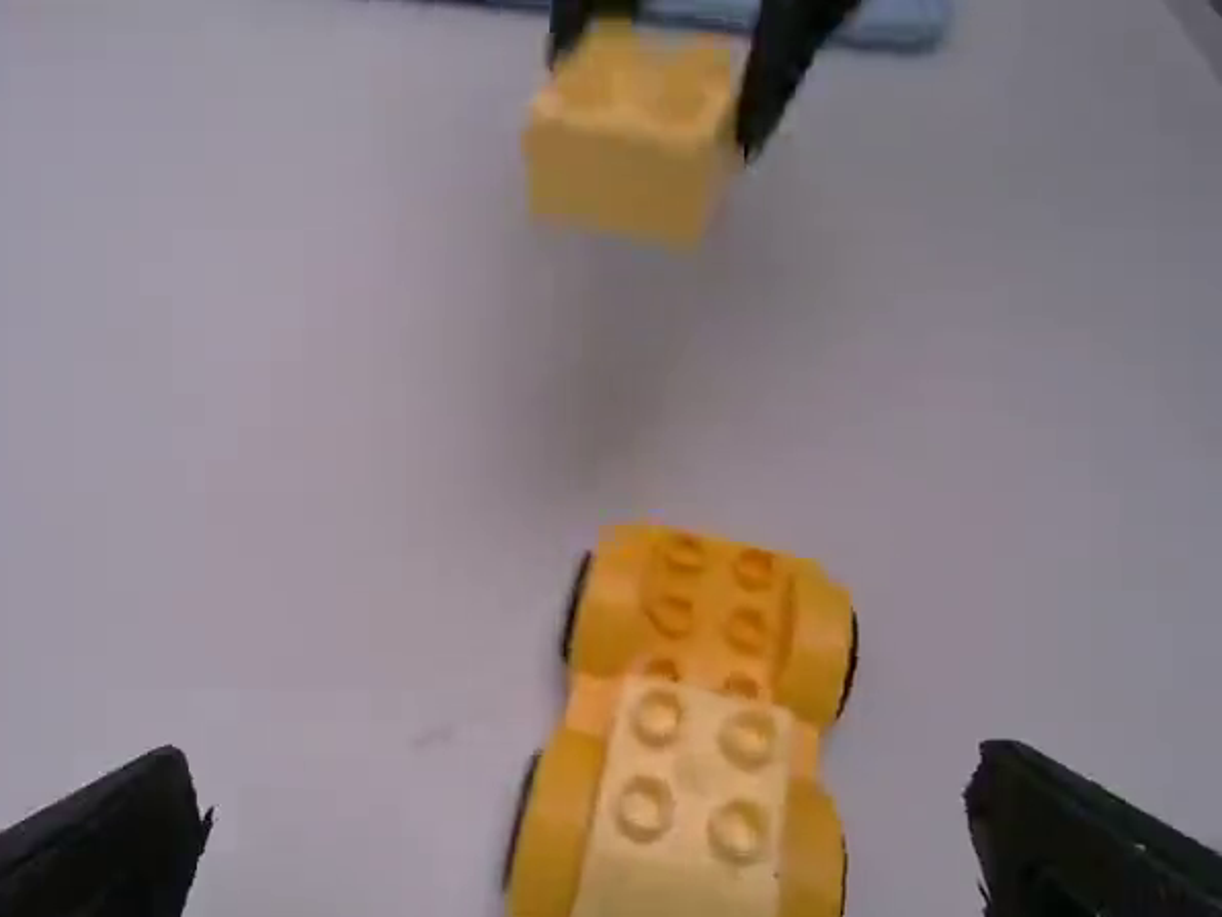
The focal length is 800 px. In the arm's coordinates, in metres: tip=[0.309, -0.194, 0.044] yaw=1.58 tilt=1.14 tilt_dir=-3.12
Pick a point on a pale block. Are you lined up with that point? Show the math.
Pale block: pixel (687, 885)
Going straight down, the gripper lands at: (594, 884)
Gap right in the picture ~ 0.015 m
Gap up in the picture ~ 0.000 m
Picture right, in the arm's axes = (cos(yaw), sin(yaw)) = (cos(1.58), sin(1.58)) = (-0.009, 1.000)
Picture up, in the arm's axes = (-sin(yaw), cos(yaw)) = (-1.000, -0.009)
Move = gap right * picture right + gap up * picture up = 0.015 * (-0.009, 1.000) + 0.000 * (-1.000, -0.009) = (0.000, 0.015) m
Target = tip + move = (0.309, -0.194) + (0.000, 0.015) = (0.309, -0.179) m
Distance to move = sqrt(0.000**2 + 0.015**2) = 0.015 m
Lined up (within 0.02 m)? 0.015 < 0.02, so yes
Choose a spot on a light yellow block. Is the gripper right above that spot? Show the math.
Light yellow block: pixel (622, 169)
Going straight down, the gripper lands at: (594, 884)
Gap right in the picture ~ 0.007 m
Gap up in the picture ~ 0.090 m
Picture right, in the arm's axes = (cos(yaw), sin(yaw)) = (cos(1.58), sin(1.58)) = (-0.009, 1.000)
Picture up, in the arm's axes = (-sin(yaw), cos(yaw)) = (-1.000, -0.009)
Move = gap right * picture right + gap up * picture up = 0.007 * (-0.009, 1.000) + 0.090 * (-1.000, -0.009) = (-0.090, 0.006) m
Target = tip + move = (0.309, -0.194) + (-0.090, 0.006) = (0.219, -0.188) m
Distance to move = sqrt((-0.090)**2 + 0.006**2) = 0.090 m
Lined up (within 0.02 m)? 0.090 >= 0.02, so no
